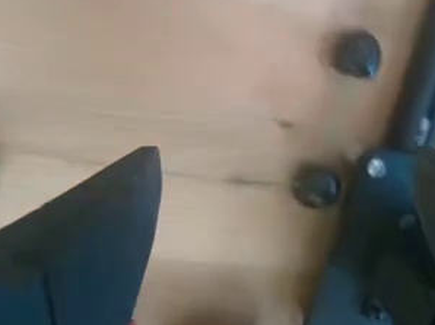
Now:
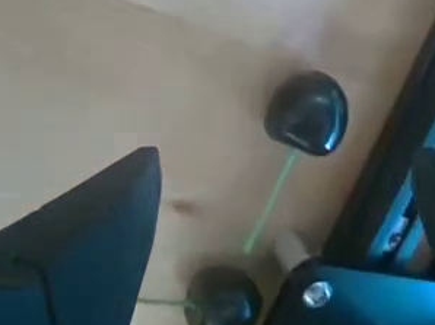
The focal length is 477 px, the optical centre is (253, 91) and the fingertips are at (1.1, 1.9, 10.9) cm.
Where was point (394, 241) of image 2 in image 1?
[423, 135]
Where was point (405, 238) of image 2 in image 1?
[430, 134]
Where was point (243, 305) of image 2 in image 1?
[330, 182]
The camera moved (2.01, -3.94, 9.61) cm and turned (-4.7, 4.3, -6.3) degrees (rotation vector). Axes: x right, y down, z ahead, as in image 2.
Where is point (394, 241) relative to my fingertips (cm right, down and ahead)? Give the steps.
In image 1: (423, 135)
Lens distortion: small
With the camera's turn undone = (423, 135) rotated by (4.7, -4.3, 6.3) degrees = (379, 111)
Parallax in y = 111 - 241 = -130 px
Pixels from centre = 111 - 91 = 20 px
Depth = (focal length × move down - pixels from centre × move ahead) / parallax = (477 × (-3.94) - 20 × 9.61) / (-130) = (-1879.38 - 192.2) / (-130) = -2071.58 / (-130) = 15.9 cm
Right of the camera = (x - centre x) × depth / focal length = (394 - 253) × 15.9 / 477 = 4.7 cm
Down from the camera = (y - centre y) × depth / focal length = (241 - 91) × 15.9 / 477 = 5.0 cm
From the fingertips = (right, down, depth) - fingertips = (4.7, 5.0, 15.9) - (1.1, 1.9, 10.9) = (3.6, 3.1, 5.0) cm
Between the fingers? no
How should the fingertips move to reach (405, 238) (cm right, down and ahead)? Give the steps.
In image 1: (430, 134)
Lens distortion: small
With the camera's turn undone = (430, 134) rotated by (4.7, -4.3, 6.3) degrees = (386, 111)
Parallax in y = 111 - 238 = -127 px
Pixels from centre = 111 - 91 = 20 px
Depth = (focal length × move down - pixels from centre × move ahead) / parallax = (477 × (-3.94) - 20 × 9.61) / (-127) = (-1879.38 - 192.2) / (-127) = -2071.58 / (-127) = 16.3 cm
Right of the camera = (x - centre x) × depth / focal length = (405 - 253) × 16.3 / 477 = 5.2 cm
Down from the camera = (y - centre y) × depth / focal length = (238 - 91) × 16.3 / 477 = 5.0 cm
From the fingertips = (right, down, depth) - fingertips = (5.2, 5.0, 16.3) - (1.1, 1.9, 10.9) = (4.1, 3.1, 5.4) cm
Between the fingers? no
